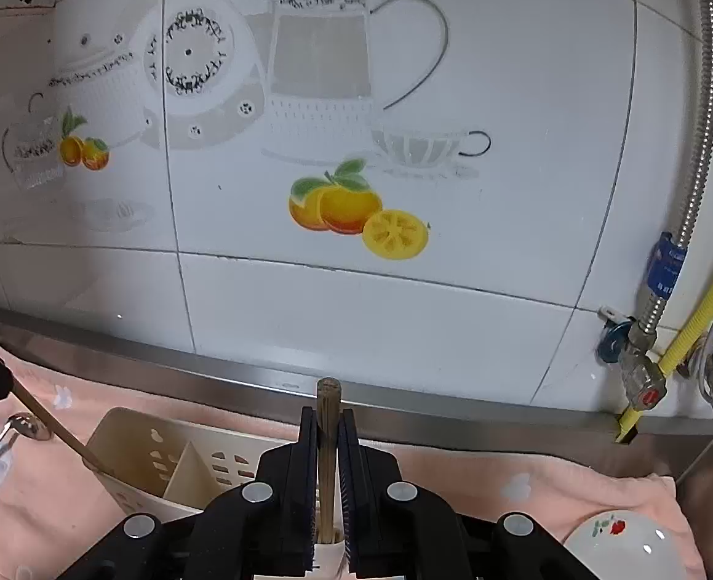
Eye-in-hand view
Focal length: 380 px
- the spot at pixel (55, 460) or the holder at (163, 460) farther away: spot at pixel (55, 460)
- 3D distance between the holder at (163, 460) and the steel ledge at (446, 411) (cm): 25
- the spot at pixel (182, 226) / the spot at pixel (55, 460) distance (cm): 32
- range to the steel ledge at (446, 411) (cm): 32
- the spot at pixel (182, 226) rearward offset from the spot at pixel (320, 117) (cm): 5
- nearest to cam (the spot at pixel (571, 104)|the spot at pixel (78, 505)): spot at pixel (571, 104)
